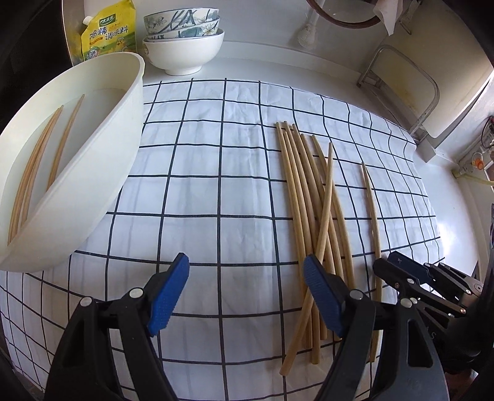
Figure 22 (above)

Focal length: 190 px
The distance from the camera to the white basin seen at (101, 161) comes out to 9 centimetres.
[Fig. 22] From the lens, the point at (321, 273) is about 9 centimetres away.
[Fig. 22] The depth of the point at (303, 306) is 13 centimetres.
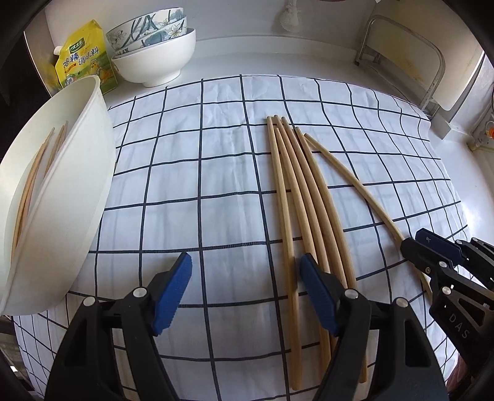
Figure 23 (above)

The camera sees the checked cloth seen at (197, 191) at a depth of 14 centimetres.
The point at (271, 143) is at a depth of 16 centimetres.
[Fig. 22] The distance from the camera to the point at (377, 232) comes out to 17 centimetres.
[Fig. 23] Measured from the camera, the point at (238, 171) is 15 centimetres away.
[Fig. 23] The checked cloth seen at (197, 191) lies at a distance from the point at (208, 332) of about 10 centimetres.
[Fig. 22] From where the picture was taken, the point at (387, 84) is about 29 centimetres away.
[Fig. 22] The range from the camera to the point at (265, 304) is 13 centimetres.
